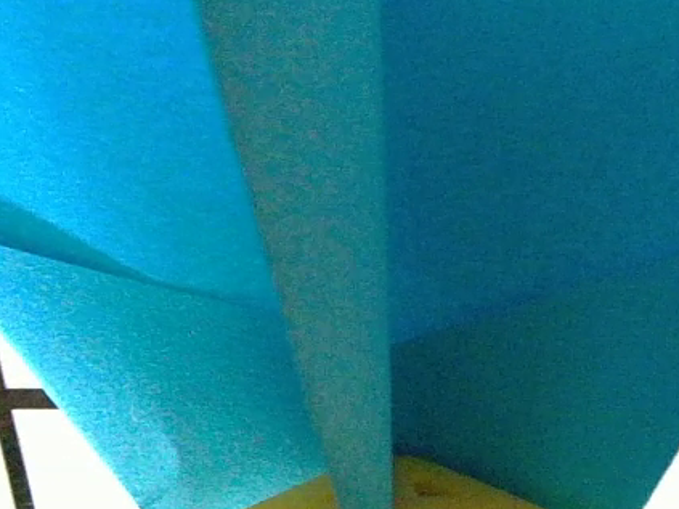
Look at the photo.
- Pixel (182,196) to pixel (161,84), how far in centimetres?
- 1.3 centimetres.
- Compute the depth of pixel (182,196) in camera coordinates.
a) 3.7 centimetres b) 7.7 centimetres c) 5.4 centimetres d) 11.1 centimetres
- b)
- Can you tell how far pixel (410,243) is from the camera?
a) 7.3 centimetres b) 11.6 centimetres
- a)
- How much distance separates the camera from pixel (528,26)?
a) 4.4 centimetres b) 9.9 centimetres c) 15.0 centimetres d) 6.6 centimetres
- d)
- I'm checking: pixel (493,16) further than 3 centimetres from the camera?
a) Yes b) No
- a)
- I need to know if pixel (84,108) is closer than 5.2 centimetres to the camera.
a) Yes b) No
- b)
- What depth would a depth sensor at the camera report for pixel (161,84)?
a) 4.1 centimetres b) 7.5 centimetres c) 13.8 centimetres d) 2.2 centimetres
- b)
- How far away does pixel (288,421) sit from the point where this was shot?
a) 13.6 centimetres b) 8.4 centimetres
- b)
